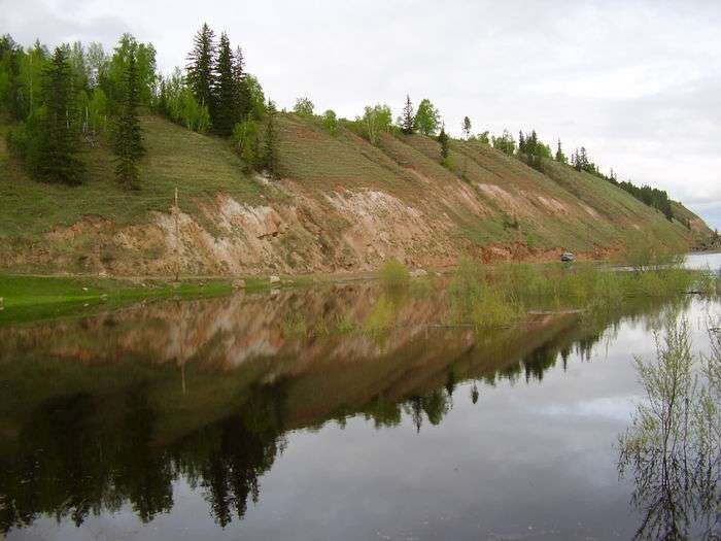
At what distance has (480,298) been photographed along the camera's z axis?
30.3 metres

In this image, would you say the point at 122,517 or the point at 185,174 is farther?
the point at 185,174

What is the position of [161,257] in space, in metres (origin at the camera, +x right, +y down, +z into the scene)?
(-17.58, -1.18, 51.31)

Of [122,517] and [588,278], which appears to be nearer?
[122,517]

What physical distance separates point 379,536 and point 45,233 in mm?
47915

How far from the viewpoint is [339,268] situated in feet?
211

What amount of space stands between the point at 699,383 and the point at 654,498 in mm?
7945

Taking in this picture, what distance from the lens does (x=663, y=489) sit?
10.5m

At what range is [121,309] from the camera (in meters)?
36.2

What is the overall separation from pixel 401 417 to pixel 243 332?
14385 mm

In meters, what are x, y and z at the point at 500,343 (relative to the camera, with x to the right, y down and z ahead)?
(5.80, 3.04, 24.19)

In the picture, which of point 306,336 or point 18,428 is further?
point 306,336

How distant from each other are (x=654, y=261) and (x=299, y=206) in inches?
1515

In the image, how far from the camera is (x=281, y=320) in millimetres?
30812

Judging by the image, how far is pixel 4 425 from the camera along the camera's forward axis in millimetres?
14023

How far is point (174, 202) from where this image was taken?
56469 millimetres

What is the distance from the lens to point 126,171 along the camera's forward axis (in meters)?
57.4

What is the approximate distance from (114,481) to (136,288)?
37624mm

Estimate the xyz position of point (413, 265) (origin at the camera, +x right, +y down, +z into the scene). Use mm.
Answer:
(6405, -622, 70250)

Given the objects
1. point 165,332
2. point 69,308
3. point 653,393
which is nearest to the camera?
point 653,393

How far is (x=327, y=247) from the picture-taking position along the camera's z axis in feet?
216

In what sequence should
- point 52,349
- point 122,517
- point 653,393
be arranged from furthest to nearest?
point 52,349 > point 653,393 > point 122,517

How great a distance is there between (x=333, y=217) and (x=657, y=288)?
1485 inches
